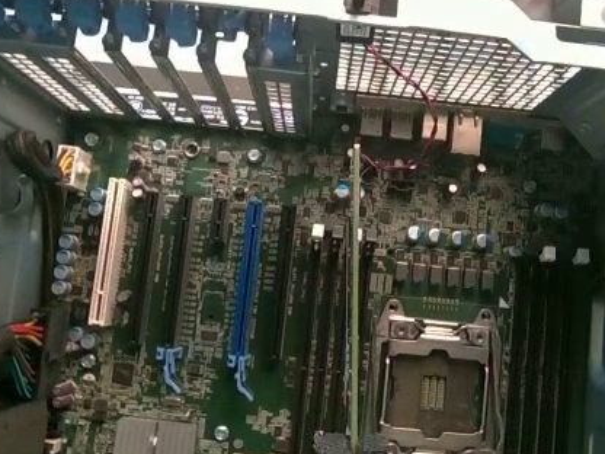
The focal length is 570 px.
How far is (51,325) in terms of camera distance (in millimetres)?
324

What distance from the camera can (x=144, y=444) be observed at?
0.327 m

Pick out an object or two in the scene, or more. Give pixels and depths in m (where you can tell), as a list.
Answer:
- CPU socket (432, 379): 0.334 m
- ram (357, 297)

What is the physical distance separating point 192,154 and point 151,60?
9.9cm

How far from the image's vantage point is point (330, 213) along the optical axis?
0.350 m

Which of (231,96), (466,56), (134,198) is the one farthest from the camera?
(134,198)

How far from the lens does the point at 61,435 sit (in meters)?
0.336

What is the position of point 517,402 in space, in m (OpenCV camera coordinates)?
(0.127, 0.104, 0.332)

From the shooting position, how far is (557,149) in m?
0.331

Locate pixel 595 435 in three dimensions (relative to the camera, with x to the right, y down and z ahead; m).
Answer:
(0.169, 0.120, 0.320)

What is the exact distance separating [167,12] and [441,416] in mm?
260

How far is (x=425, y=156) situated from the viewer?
13.85 inches

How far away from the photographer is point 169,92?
29.9 centimetres

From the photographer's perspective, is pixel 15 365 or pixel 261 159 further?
pixel 261 159

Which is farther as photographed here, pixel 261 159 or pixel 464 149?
pixel 261 159

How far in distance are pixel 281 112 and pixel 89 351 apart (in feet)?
0.591

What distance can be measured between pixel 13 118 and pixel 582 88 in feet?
0.942

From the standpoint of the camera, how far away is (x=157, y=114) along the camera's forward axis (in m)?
0.339
